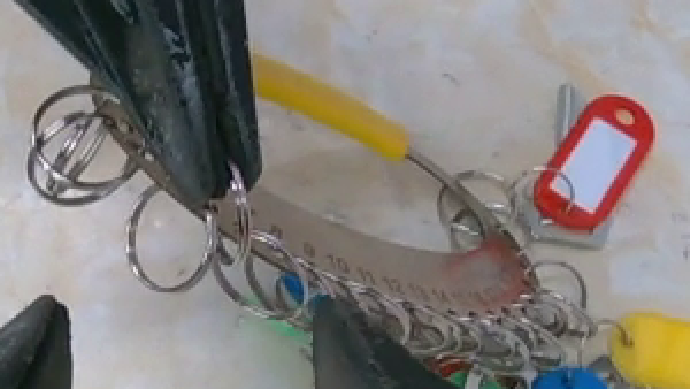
How far does the camera sit from the red tag near x=601, y=155, in cm? Answer: 26.5
is the red tag near x=601, y=155 over 0.9 cm wide
Yes or no? Answer: yes
